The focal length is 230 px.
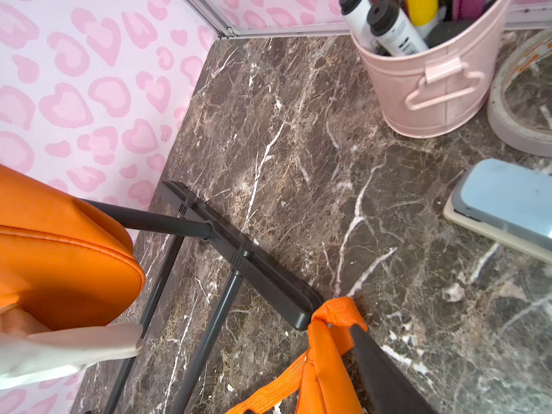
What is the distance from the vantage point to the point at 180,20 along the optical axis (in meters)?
0.485

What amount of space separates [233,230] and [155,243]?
9.11 inches

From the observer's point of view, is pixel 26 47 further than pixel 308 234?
Yes

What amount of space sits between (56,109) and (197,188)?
274 millimetres

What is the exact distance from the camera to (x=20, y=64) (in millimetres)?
371

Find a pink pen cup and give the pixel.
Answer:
(439, 79)

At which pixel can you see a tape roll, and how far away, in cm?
[549, 108], 17.6 cm

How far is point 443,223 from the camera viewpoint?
0.668 feet

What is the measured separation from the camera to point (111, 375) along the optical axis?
0.486 metres

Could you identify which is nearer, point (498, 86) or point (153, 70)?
point (498, 86)

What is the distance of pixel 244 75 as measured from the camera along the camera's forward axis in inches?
17.09

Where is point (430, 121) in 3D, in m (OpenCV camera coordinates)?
(0.135, -0.069, 0.200)

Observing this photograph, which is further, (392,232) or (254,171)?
(254,171)

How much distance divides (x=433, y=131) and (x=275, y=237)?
200mm

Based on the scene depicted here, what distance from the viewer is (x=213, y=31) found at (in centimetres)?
53.2

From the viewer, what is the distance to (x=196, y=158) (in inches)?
18.10

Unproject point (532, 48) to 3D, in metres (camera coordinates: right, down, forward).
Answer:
(0.200, -0.115, 0.177)

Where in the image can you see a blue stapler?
(530, 215)

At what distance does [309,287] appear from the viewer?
261 mm

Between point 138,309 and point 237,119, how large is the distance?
38.9 centimetres
